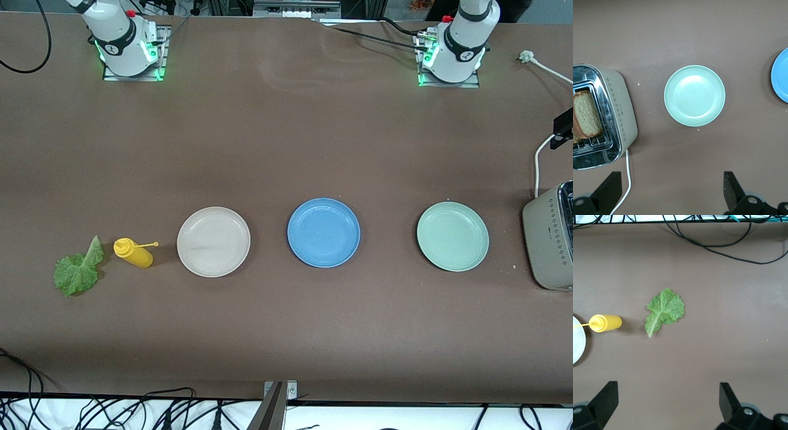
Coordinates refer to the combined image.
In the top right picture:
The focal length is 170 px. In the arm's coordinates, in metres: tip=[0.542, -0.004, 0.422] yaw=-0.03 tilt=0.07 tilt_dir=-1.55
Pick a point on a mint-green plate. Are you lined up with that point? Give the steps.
Mint-green plate: pixel (694, 95)
Going straight down, the gripper lands at: (680, 108)
Error right in the picture ≈ 0.048 m
Error up in the picture ≈ 0.043 m
Picture right, in the arm's axes = (cos(yaw), sin(yaw)) = (cos(-0.03), sin(-0.03)) = (1.000, -0.030)
Picture up, in the arm's axes = (-sin(yaw), cos(yaw)) = (0.030, 1.000)
Move = error right × picture right + error up × picture up = 0.048 × (1.000, -0.030) + 0.043 × (0.030, 1.000) = (0.049, 0.042) m
Goal = tip + move = (0.542, -0.004) + (0.049, 0.042) = (0.591, 0.038) m
Length of the move = √(0.049² + 0.042²) = 0.065 m
Lined up (within 0.02 m)? 0.065 ≥ 0.02, so no
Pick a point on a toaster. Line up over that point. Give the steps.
Toaster: pixel (622, 112)
Going straight down, the gripper lands at: (680, 108)
Error right in the picture ≈ -0.155 m
Error up in the picture ≈ 0.009 m (measured in the arm's xy plane; from this camera angle, the point appears below the landing spot)
Picture right, in the arm's axes = (cos(yaw), sin(yaw)) = (cos(-0.03), sin(-0.03)) = (1.000, -0.030)
Picture up, in the arm's axes = (-sin(yaw), cos(yaw)) = (0.030, 1.000)
Move = error right × picture right + error up × picture up = -0.155 × (1.000, -0.030) + 0.009 × (0.030, 1.000) = (-0.155, 0.014) m
Goal = tip + move = (0.542, -0.004) + (-0.155, 0.014) = (0.387, 0.010) m
Length of the move = √((-0.155)² + 0.014²) = 0.156 m
Already lined up (within 0.02 m)? 0.156 ≥ 0.02, so no
